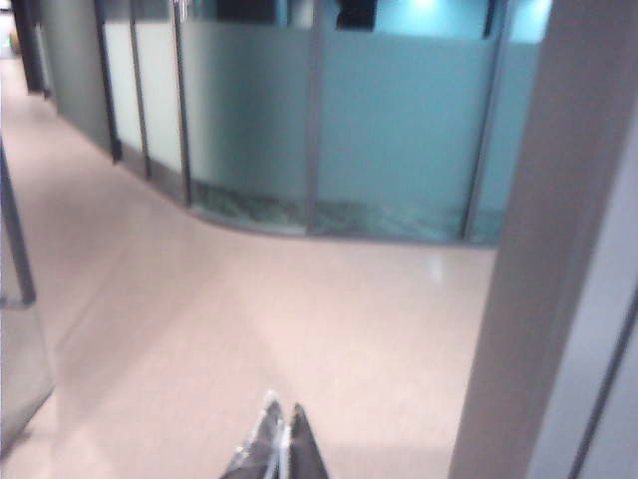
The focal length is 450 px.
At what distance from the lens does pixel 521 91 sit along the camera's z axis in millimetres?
2379

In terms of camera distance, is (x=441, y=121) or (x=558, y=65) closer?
(x=558, y=65)

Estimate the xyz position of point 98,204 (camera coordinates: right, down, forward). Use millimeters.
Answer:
(-1538, -246, 3051)

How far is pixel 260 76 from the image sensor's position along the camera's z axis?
2.40 m

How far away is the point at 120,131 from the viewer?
3602 millimetres

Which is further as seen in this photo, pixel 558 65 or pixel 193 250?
pixel 193 250

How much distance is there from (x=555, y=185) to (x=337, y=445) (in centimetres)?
126.1

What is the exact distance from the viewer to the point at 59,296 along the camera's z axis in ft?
6.46

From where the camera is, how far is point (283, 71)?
237.5 cm

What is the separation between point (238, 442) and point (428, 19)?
2.13 meters

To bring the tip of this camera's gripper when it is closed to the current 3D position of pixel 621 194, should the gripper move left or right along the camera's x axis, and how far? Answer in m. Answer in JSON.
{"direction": "right", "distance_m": 0.122}

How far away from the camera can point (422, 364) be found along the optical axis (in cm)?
168.0

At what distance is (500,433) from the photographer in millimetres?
271

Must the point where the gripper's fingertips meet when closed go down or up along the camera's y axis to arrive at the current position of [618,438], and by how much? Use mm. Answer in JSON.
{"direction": "down", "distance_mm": 59}

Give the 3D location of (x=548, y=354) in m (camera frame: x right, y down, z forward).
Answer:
(0.106, 0.055, 0.218)

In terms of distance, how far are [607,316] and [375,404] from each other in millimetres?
1375

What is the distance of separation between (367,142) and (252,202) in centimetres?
77.1

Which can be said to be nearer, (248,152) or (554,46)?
(554,46)

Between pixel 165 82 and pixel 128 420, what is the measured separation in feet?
7.06

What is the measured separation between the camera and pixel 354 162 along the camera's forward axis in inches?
101.09

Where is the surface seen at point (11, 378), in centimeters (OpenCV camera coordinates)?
(-88.2, 38.5, 126.5)

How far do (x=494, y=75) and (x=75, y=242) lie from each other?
2.41 m

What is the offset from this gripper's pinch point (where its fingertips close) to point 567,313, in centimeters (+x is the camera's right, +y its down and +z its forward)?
(11.6, -0.5, 10.8)

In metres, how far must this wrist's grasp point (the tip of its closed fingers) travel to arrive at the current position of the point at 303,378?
1.54

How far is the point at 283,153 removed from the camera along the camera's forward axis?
256.2cm
